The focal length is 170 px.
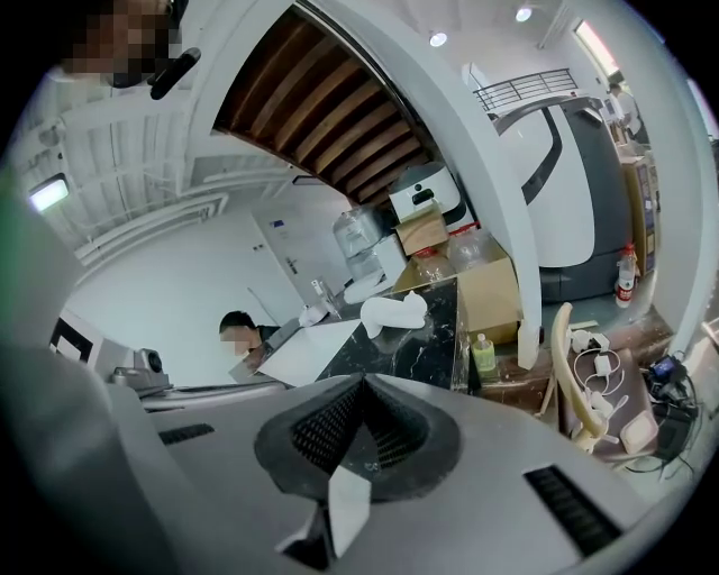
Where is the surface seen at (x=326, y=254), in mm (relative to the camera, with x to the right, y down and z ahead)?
(-777, -697, 3455)

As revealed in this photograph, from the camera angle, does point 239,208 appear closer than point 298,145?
No

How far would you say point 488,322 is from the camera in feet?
2.027

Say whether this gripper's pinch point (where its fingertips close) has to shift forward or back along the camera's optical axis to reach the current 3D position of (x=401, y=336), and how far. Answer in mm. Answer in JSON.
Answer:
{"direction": "forward", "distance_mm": 260}

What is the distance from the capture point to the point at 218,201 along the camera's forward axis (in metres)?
1.832

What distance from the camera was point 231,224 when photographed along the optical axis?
7.114ft

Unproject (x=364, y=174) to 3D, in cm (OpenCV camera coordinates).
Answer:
(1.2, -157.4, 210.6)

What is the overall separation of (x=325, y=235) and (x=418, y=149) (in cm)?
241.6

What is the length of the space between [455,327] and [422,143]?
2.379 metres

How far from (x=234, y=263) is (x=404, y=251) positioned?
237.2cm

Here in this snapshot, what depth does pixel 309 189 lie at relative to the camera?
3.427 m

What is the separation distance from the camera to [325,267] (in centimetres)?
335.7

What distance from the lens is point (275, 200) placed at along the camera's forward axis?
2807 millimetres

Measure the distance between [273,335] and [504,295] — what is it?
1255 mm

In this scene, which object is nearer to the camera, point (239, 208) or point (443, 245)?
point (443, 245)

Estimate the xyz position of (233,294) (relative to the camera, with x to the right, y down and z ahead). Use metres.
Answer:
(-1.822, 0.098, 2.033)

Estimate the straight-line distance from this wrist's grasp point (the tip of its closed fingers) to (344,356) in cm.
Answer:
32.2

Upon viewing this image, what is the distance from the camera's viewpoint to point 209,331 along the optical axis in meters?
1.701

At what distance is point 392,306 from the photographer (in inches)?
16.36

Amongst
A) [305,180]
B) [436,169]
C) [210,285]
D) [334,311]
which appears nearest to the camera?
[334,311]

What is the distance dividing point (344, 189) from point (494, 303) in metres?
2.421

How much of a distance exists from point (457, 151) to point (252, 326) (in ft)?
5.640

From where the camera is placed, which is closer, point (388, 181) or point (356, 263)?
point (356, 263)

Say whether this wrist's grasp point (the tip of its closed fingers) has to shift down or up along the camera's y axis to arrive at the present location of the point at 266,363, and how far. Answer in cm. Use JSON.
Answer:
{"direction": "down", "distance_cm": 26.3}

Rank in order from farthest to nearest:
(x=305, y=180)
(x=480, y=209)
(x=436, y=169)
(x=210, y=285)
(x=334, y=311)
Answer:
1. (x=305, y=180)
2. (x=210, y=285)
3. (x=436, y=169)
4. (x=480, y=209)
5. (x=334, y=311)

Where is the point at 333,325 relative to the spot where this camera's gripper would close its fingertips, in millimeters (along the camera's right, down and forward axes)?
(-116, 98, 562)

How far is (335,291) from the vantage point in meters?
3.424
